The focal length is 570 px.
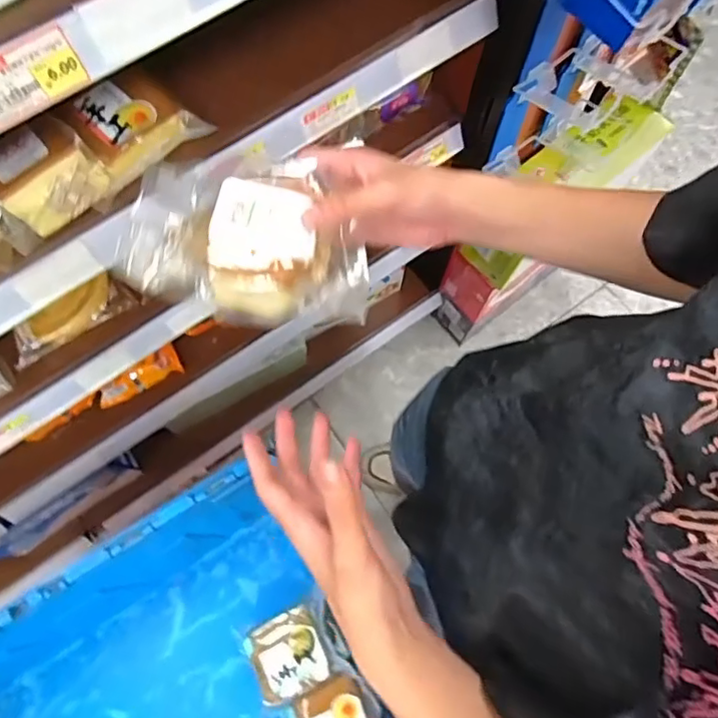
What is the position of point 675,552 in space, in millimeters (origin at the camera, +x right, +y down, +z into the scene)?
(125, 74, 250)

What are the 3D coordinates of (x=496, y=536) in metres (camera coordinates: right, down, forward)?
(0.081, 0.102, 0.369)

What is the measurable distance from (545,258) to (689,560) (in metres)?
0.24

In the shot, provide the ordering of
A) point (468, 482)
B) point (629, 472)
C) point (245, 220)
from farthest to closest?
1. point (468, 482)
2. point (245, 220)
3. point (629, 472)

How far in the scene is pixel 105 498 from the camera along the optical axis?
1.22 metres

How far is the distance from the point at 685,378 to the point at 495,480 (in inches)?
6.39

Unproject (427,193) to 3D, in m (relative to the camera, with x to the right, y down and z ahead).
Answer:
(0.045, -0.114, 0.376)

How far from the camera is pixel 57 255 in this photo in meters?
0.49

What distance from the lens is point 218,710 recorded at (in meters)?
0.86

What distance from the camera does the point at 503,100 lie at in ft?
2.54

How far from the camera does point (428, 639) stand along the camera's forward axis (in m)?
0.39

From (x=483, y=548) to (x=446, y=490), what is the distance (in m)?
0.07

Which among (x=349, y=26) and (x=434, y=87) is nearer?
(x=349, y=26)

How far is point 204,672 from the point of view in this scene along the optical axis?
872 millimetres

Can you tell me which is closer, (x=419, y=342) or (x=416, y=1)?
(x=416, y=1)

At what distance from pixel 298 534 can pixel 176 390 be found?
67.5 centimetres

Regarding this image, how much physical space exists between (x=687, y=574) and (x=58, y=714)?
2.985 feet

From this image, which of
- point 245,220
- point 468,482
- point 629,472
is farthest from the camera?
point 468,482

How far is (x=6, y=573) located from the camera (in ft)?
4.14

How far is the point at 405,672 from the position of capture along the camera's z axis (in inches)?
14.27

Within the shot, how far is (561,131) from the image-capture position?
86.2 cm

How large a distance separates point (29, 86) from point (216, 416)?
1024 mm

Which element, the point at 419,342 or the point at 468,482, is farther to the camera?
the point at 419,342
